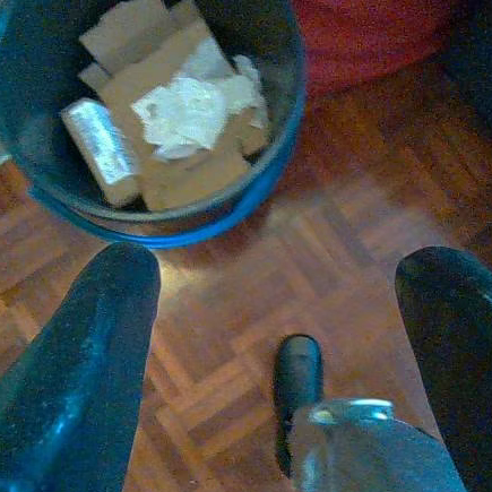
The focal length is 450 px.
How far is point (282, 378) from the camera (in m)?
0.625
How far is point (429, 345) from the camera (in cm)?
8.8
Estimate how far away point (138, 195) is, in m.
0.525
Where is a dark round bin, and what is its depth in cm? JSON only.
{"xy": [26, 166], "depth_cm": 41.3}
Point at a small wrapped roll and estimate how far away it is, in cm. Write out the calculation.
Location: (102, 143)
Endpoints: (77, 101), (132, 198)
Apparent span = √((132 − 77)² + (198 − 101)²) = 112 px
Actual span ≈ 12.9 cm
Depth = focal length × actual span / apparent span = 450 × 12.9 / 112 = 51.8 cm
